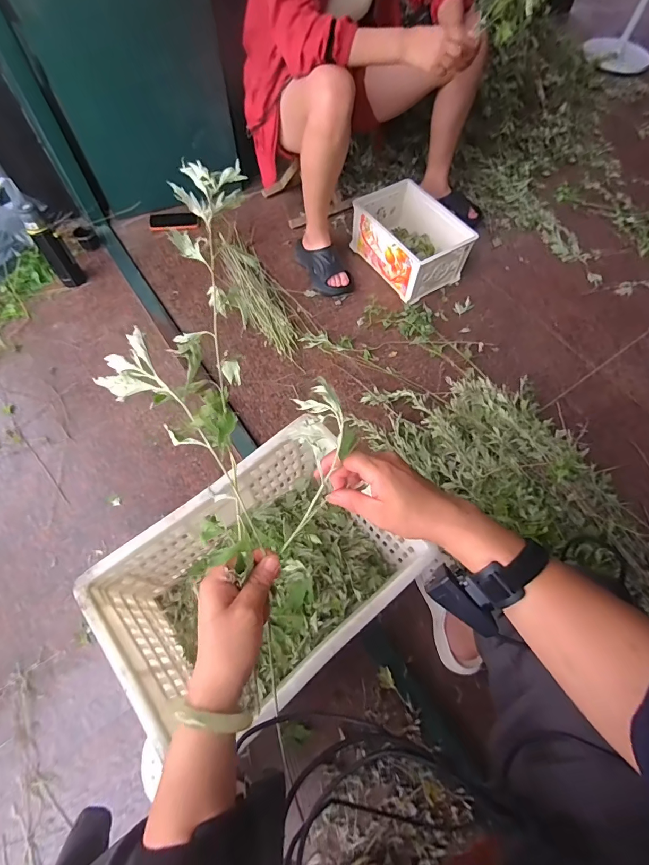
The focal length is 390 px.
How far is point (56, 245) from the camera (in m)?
1.103
